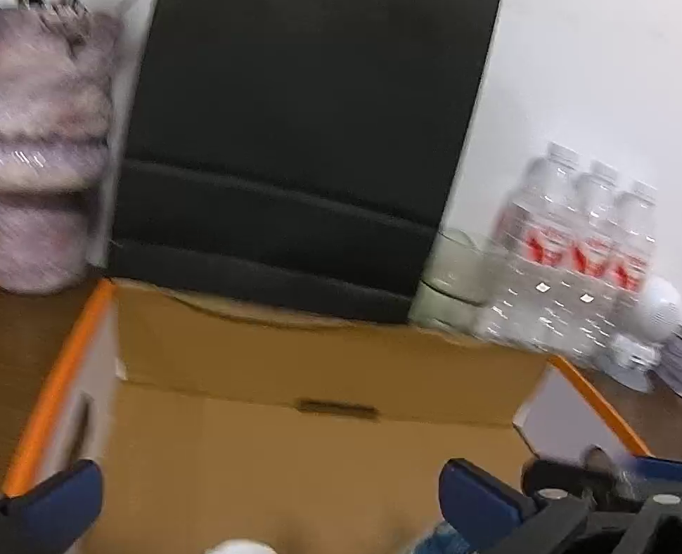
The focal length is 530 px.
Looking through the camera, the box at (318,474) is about 292 millimetres away.
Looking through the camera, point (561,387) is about 364 millimetres away.
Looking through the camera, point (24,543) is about 64 millimetres away.
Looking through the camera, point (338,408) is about 353 millimetres away.
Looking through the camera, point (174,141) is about 364 millimetres away.
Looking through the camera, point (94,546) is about 197 millimetres away.
